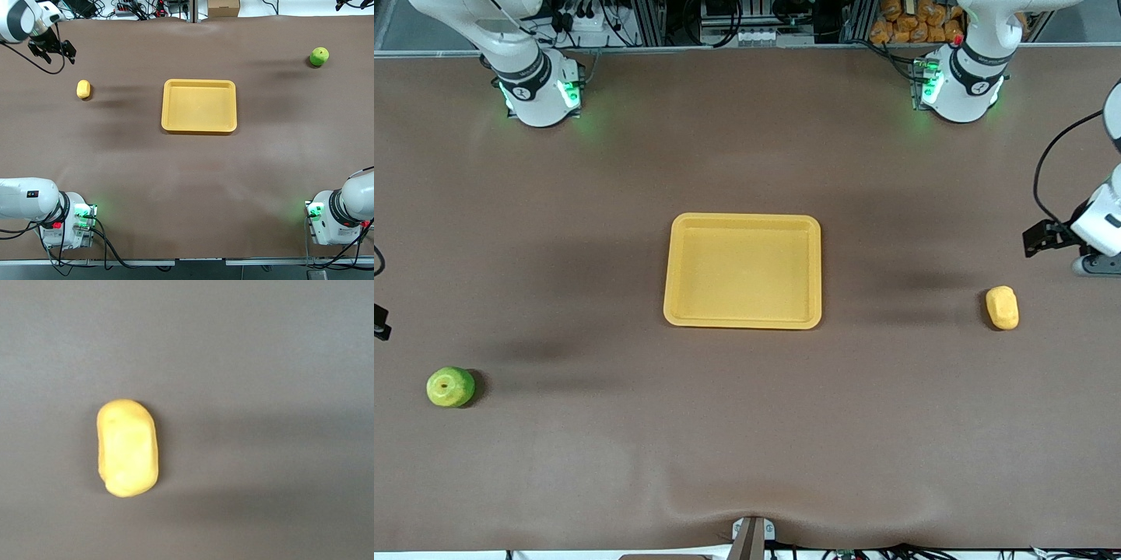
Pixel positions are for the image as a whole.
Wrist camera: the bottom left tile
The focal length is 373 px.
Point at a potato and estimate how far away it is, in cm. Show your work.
Location: (127, 448)
Endpoints: (125, 398), (130, 496)
Size in pixels = √((130 − 125)² + (496 − 398)²) = 98 px
Physical size ≈ 8.9 cm
Distance = focal length × physical size ÷ size in pixels = 373 × 8.9 ÷ 98 = 33.9 cm
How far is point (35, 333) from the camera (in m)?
0.36
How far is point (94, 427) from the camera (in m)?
0.38
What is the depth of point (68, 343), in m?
0.36
